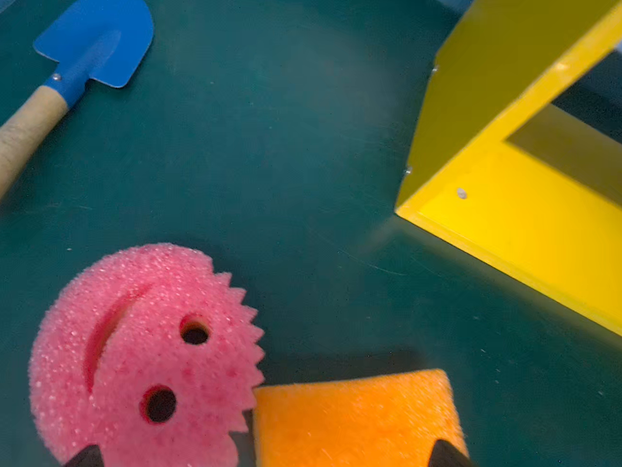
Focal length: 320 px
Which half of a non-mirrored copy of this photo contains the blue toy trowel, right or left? Left
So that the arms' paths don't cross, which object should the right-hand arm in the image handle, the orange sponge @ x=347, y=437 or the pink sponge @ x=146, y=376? The orange sponge
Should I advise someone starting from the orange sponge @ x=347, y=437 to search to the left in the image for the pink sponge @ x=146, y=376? Yes
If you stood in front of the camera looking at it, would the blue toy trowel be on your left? No
